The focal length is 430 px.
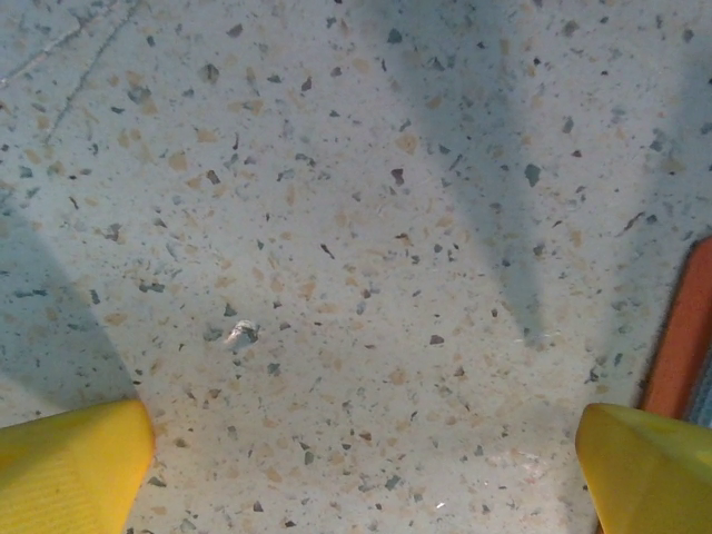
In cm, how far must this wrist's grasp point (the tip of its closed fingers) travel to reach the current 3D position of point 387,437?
0.8

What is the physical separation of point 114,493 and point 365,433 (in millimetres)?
51

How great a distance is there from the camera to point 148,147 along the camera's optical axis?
3.31 inches

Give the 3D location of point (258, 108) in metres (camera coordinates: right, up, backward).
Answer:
(-0.019, 0.031, -0.084)

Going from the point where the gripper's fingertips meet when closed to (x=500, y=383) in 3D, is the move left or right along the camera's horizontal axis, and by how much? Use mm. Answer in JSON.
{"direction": "right", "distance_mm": 31}

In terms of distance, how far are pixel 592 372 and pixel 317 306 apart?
0.209ft

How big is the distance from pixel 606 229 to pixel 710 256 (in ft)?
0.078

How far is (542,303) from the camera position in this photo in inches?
3.69

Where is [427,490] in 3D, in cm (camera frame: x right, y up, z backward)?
(1.7, -5.2, -10.0)

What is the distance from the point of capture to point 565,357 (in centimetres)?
9.6

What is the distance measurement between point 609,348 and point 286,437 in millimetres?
75

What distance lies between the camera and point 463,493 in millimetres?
100

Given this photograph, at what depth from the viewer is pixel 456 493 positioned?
100mm

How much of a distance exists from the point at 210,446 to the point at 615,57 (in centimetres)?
11.8

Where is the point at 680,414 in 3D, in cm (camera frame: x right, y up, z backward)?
(7.4, -3.4, -9.7)

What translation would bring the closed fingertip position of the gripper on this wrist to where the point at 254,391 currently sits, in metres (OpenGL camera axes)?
(-0.023, 0.007, 0.000)

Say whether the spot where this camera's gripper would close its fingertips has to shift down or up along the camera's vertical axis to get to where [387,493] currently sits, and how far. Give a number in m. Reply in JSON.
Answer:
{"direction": "down", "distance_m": 0.018}

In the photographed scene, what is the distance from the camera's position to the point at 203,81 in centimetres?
8.3

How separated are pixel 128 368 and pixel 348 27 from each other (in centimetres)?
8.3

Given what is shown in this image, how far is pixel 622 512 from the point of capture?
0.259 ft

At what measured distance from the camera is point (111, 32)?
0.264 feet

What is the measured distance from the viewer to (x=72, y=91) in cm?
8.2
